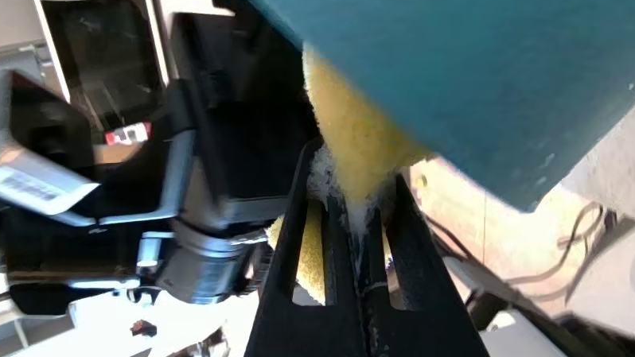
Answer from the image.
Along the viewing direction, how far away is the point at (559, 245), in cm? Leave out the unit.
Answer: 151.6
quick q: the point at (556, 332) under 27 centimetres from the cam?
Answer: no
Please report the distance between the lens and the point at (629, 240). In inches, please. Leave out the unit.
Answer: 41.7
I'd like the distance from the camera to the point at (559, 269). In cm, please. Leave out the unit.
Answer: 150.1
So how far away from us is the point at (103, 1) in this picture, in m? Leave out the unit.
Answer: 1.394
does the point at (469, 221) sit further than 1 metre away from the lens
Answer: yes
